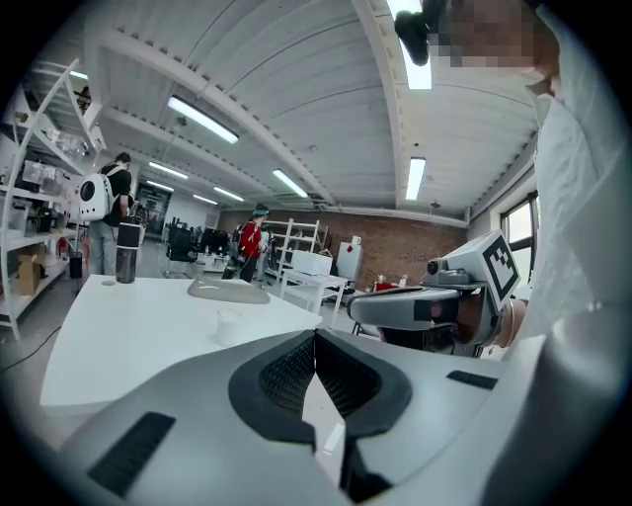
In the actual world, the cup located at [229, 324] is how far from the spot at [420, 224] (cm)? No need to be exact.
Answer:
451 cm.
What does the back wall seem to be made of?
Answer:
The back wall seems to be made of brick.
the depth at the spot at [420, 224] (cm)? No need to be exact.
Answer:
351 cm.
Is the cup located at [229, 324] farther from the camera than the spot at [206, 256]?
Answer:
Nope.
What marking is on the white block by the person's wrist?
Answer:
It has a black-and-white square marker pattern, like a fiducial tag.
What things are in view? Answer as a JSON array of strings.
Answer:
["gripper", "white table", "dark bottle", "white cup", "gray flat object", "shelves", "cardboard box", "people", "white backpack", "office chair", "ceiling lights", "window"]
